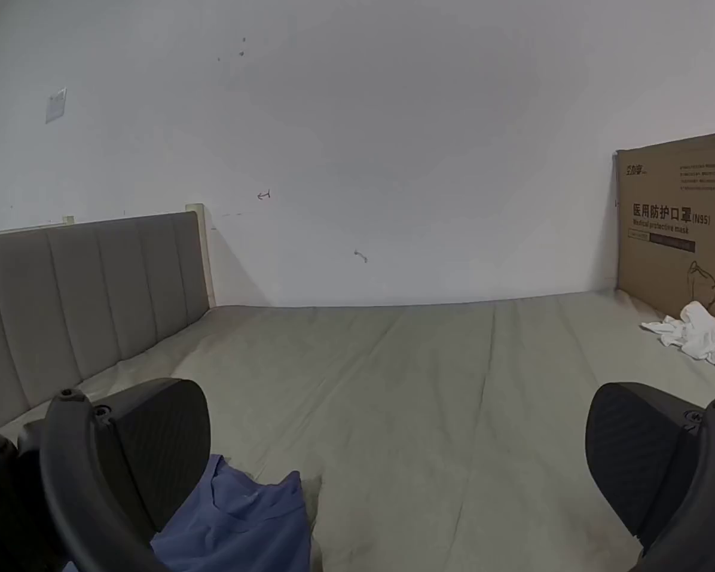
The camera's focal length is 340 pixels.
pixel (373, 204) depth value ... 1089 mm
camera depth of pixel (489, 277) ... 1085 mm
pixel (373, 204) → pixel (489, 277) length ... 461 mm
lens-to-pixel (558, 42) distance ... 814 mm
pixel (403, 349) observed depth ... 802 mm
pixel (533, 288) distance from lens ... 1070 mm
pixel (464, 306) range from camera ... 1049 mm
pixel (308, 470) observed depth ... 441 mm
